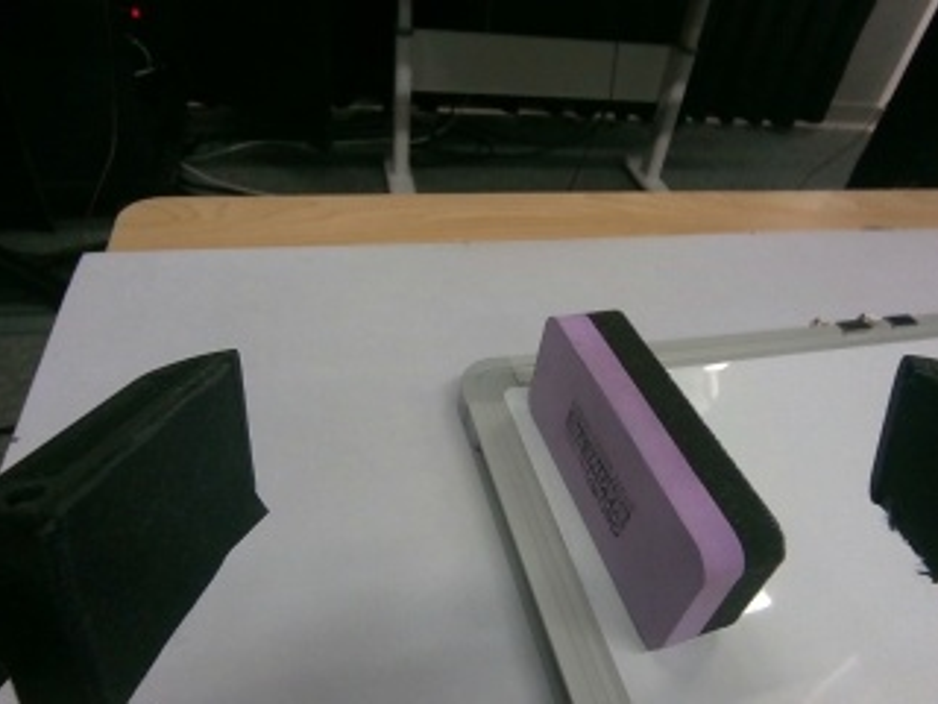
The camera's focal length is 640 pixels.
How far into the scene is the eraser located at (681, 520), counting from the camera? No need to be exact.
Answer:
7 inches
